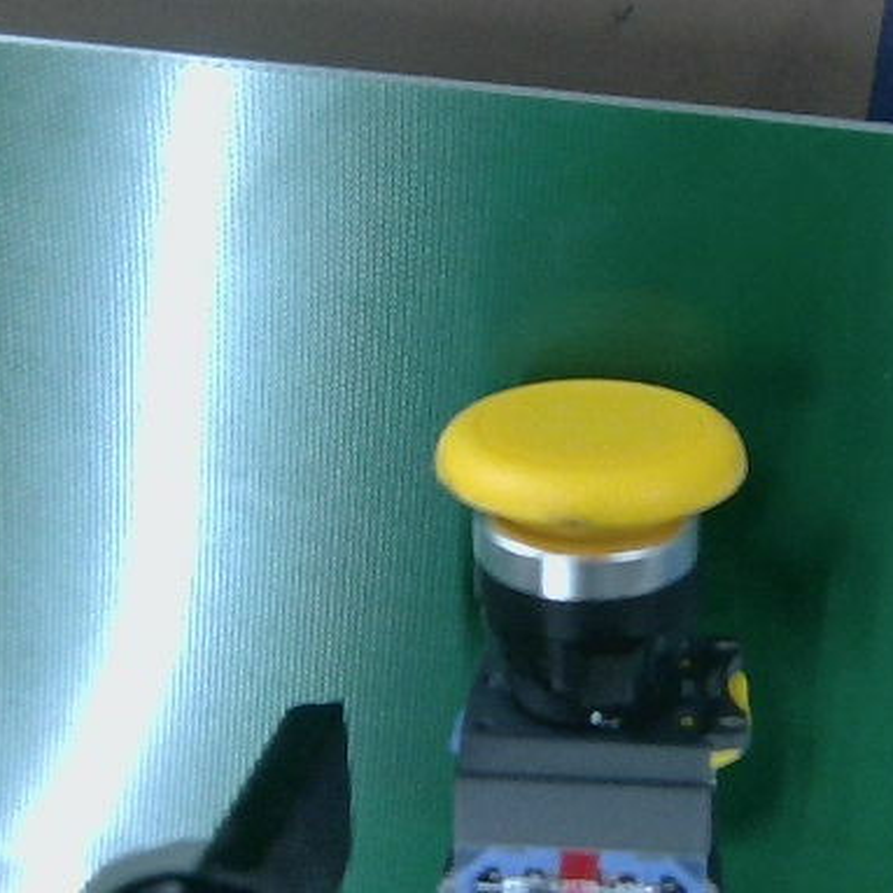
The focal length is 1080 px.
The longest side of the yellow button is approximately 4.0 centimetres.
